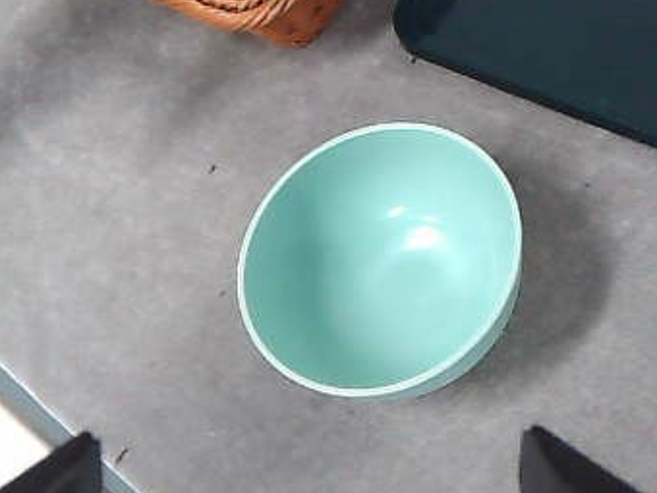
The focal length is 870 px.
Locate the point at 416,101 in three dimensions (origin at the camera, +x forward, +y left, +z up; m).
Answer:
(0.441, -0.044, 0.073)

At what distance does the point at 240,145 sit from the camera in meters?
0.47

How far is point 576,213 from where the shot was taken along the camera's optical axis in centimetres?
38.2

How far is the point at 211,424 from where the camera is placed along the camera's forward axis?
406 mm

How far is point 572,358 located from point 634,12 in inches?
6.69

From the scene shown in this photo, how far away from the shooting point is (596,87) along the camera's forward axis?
1.318 feet

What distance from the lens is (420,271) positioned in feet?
1.28

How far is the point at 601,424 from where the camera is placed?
0.34m

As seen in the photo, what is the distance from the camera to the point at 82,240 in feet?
1.60

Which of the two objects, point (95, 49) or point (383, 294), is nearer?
point (383, 294)

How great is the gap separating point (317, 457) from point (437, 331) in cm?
7.6

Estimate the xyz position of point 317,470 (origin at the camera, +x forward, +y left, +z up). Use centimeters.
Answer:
(37.6, 0.5, -9.7)

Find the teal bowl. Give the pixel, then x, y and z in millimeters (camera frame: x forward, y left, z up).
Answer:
(383, 261), at (397, -25, -7)

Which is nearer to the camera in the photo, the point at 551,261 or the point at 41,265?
the point at 551,261

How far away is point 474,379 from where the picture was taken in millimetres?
367

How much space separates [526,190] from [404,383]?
128mm

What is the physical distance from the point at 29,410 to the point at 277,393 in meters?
0.15

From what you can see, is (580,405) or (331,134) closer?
(580,405)
